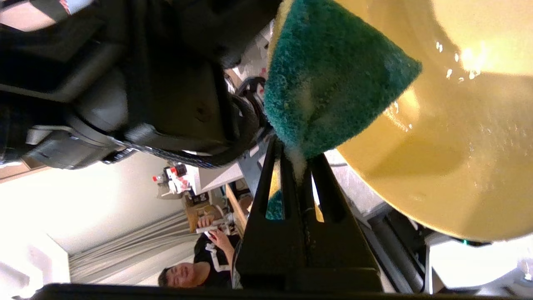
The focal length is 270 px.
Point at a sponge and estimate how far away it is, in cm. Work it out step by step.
Position in the image: (341, 72)
Opposite edges: (271, 123), (365, 23)
Size in pixels = sqrt((365 - 271)^2 + (123 - 23)^2) = 137 px
Actual size ≈ 4.6 cm
Depth = focal length * actual size / size in pixels = 270 * 4.6 / 137 = 9.1 cm
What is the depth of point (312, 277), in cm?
6.6
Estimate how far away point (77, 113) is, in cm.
13.2
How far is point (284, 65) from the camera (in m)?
0.092
